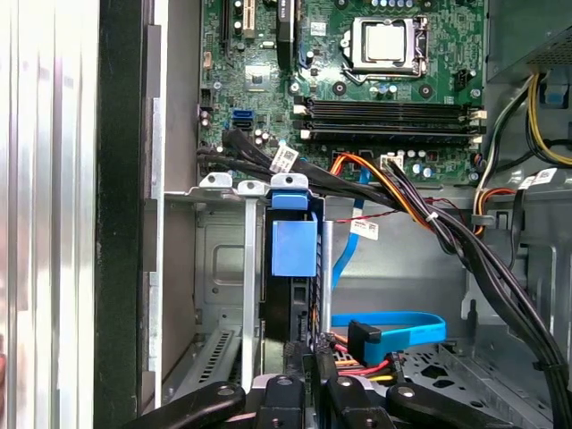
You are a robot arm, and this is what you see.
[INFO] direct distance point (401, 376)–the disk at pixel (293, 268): 7.2 centimetres
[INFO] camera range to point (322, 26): 30.3 centimetres
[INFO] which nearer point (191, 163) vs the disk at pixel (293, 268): the disk at pixel (293, 268)
